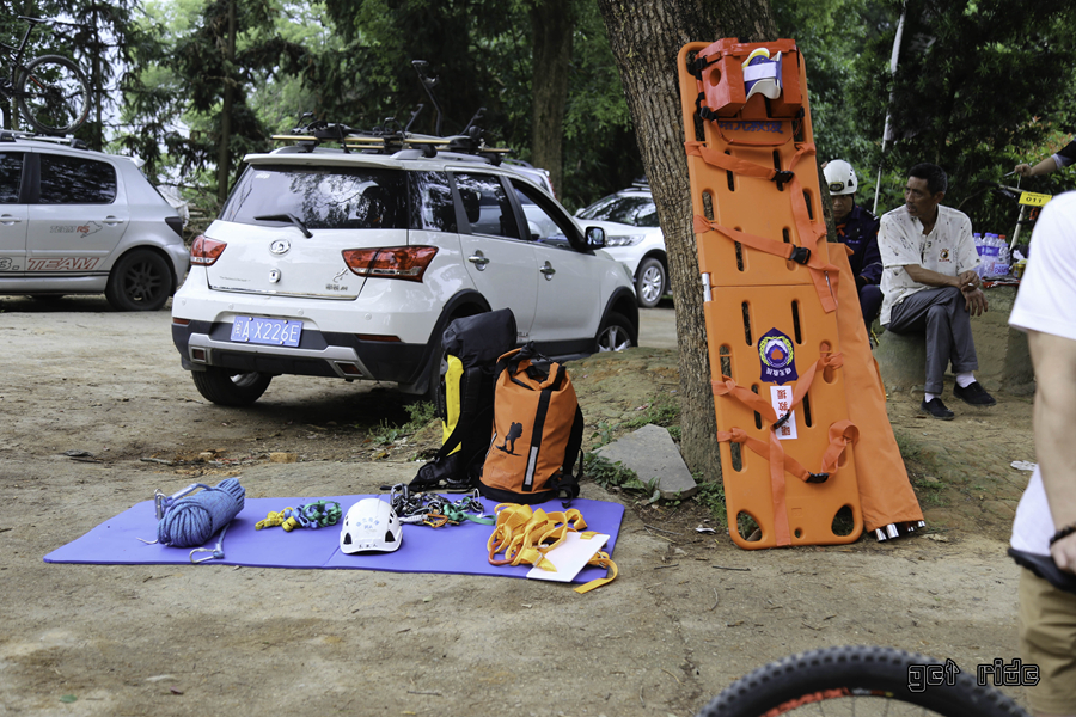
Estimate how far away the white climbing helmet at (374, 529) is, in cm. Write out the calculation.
Edge pixels: (340, 532), (402, 532)
True size ≈ 26.9 cm
Size in pixels = 402 - 340 = 62 px
Focal length ≈ 920 px
Distance from the camera = focal length · true size / size in pixels = 920 · 26.9 / 62 = 399.2 cm
